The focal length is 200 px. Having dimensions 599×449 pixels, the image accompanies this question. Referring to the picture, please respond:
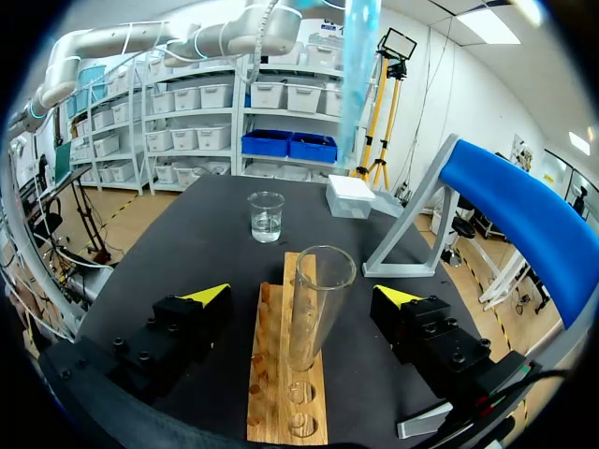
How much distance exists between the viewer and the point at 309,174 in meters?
2.01

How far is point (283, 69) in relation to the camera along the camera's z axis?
1.30 metres

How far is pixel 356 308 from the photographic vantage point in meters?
0.27

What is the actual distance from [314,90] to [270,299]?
1551 millimetres

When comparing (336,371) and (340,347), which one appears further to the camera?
(340,347)

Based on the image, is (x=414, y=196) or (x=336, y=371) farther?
(x=414, y=196)

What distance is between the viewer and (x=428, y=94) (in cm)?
173.7

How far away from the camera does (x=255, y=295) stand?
27.7cm

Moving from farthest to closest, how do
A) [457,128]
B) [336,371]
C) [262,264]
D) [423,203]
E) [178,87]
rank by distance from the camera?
[457,128] → [178,87] → [262,264] → [423,203] → [336,371]

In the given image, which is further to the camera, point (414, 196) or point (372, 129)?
point (372, 129)

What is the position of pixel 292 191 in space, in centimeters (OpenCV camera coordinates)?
(-3.3, -8.2, 59.1)

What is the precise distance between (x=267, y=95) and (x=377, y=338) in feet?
5.58

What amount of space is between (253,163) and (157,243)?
74.65 inches

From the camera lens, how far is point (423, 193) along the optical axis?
245mm

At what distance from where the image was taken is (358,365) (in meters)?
0.19

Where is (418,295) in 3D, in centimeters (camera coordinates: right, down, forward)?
(21.2, 14.0, 29.8)

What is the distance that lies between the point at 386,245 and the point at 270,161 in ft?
6.58

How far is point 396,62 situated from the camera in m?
1.23

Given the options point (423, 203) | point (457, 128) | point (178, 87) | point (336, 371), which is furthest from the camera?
point (457, 128)

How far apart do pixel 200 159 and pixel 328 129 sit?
1496mm

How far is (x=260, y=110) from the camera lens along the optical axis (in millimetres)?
1472

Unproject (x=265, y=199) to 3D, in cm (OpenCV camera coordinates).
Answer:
(-7.4, -3.7, 38.0)

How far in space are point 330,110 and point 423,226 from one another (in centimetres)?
168.5
